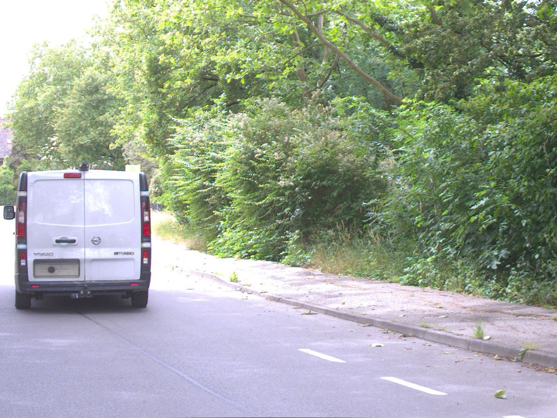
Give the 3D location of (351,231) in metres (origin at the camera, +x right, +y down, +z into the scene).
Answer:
(1.36, 0.42, 22.24)

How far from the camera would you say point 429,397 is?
30.4 feet

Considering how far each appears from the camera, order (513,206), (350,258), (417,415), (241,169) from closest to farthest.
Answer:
(417,415) < (513,206) < (350,258) < (241,169)

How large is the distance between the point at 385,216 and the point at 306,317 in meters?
6.42

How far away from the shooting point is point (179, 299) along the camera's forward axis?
18.4m

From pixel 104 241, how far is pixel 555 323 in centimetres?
590

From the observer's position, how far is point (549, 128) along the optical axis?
15.2 m

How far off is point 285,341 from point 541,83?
769cm

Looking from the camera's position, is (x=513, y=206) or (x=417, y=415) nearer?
(x=417, y=415)

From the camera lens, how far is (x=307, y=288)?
1903 cm

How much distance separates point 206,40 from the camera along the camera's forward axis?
3263 centimetres

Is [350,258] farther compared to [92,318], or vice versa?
[350,258]

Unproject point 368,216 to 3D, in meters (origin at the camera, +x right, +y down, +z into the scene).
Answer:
(1.81, 0.16, 24.09)

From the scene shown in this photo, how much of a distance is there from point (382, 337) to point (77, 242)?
4495mm

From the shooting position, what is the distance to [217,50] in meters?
35.8

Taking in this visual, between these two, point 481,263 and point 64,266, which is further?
point 481,263

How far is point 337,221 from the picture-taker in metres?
24.7

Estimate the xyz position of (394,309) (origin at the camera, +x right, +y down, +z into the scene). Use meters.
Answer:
(1.49, 1.29, 15.38)

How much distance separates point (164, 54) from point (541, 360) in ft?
86.5

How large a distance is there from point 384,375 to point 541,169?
5869 mm

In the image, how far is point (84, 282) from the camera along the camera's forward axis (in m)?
15.5

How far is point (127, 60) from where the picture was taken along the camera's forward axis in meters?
40.7

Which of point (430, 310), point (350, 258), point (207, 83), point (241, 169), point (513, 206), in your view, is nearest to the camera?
point (430, 310)
